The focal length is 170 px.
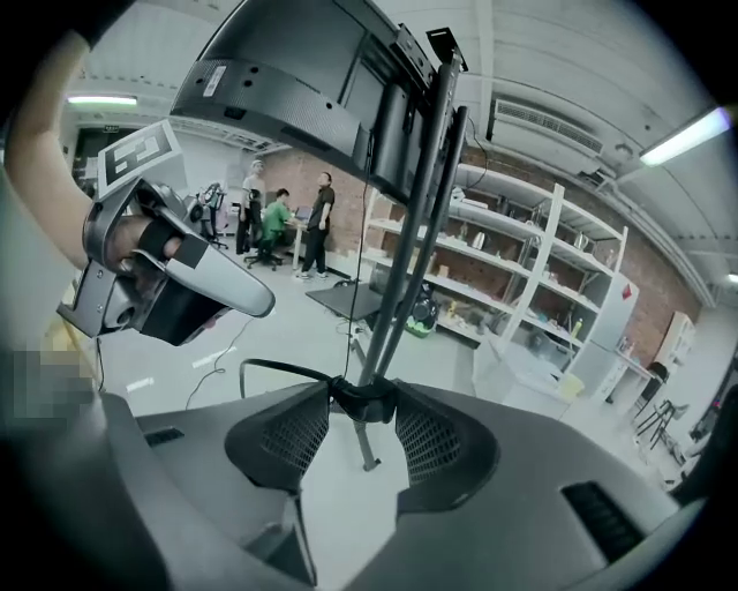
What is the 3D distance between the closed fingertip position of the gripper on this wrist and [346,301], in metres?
0.500

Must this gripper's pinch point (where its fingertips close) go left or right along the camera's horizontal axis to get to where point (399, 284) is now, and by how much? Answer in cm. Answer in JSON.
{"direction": "right", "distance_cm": 10.3}

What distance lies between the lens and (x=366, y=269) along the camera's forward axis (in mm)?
2804

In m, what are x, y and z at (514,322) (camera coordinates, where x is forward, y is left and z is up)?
(1.484, -1.515, -0.269)

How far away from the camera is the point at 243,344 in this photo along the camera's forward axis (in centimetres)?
103.3

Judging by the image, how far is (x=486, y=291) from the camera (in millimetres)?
2115

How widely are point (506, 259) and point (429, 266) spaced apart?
1.126 metres

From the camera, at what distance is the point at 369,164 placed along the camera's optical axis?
1.243 feet

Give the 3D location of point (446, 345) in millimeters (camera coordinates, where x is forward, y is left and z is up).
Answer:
(1752, -849, -528)

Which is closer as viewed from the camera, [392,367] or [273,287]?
[392,367]

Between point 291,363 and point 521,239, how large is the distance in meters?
2.792

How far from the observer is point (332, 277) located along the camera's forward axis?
2.880m

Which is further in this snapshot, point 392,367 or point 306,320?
point 306,320

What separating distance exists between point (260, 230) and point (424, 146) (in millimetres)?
2518

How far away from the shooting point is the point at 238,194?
149.03 inches

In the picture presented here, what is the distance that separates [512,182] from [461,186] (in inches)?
29.11

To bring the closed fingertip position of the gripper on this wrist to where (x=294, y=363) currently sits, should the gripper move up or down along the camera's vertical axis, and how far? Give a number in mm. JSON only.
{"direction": "down", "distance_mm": 374}

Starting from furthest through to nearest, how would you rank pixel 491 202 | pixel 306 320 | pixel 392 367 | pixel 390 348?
pixel 491 202
pixel 306 320
pixel 392 367
pixel 390 348

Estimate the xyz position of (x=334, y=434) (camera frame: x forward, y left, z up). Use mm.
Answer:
(685, 152, -643)

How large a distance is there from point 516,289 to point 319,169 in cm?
383.4

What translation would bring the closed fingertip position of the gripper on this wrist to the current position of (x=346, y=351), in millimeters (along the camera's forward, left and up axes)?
(1182, 153, -364)

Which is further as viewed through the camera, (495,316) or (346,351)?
(495,316)

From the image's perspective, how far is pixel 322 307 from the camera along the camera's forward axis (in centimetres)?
182.8

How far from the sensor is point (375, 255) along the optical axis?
2142mm

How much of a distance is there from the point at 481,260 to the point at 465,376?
5.130ft

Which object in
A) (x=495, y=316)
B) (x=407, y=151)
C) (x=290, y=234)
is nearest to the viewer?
(x=407, y=151)

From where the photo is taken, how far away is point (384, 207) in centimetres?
247.1
